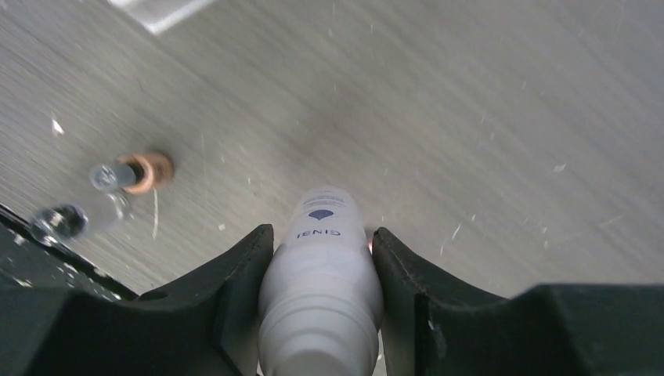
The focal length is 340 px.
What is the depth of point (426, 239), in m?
0.379
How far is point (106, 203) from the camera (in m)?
0.320
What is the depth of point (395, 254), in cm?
10.6
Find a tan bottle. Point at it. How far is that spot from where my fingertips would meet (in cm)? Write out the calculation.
Where the fingertips would meet: pixel (321, 233), depth ≈ 14.9 cm
Tan bottle: pixel (139, 171), depth ≈ 29.4 cm
Forward = object depth - fingertip depth = 29.4 - 14.9 = 14.5 cm
Right of the fingertips ≈ -16.1 cm
Down from the fingertips ≈ -3.6 cm
Total distance = √(forward² + right² + down²) = √(14.5² + (-16.1)² + (-3.6)²) = 22.0 cm
